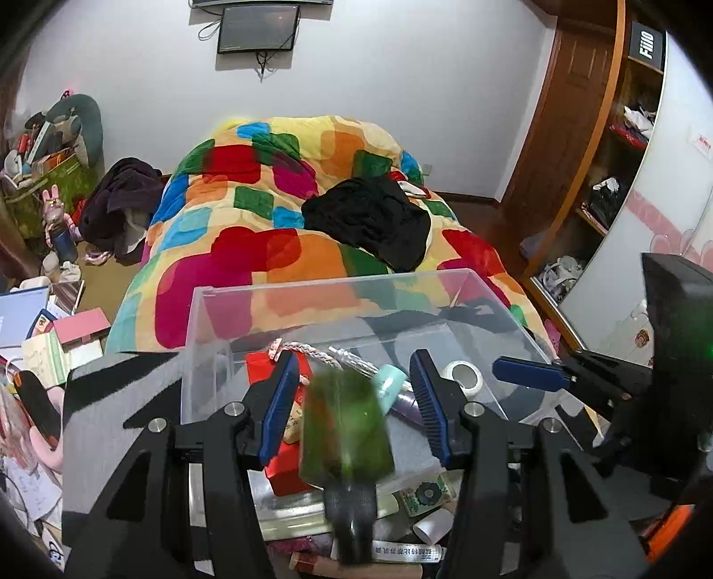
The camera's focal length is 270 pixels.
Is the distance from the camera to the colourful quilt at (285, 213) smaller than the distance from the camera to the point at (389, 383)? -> no
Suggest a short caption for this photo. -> Gripper at a clear bin
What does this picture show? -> A robot gripper's black and blue fingers are in front of a clear plastic bin of assorted small items, with a bed behind it in a cluttered room.
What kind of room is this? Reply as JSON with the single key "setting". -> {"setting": "bedroom"}
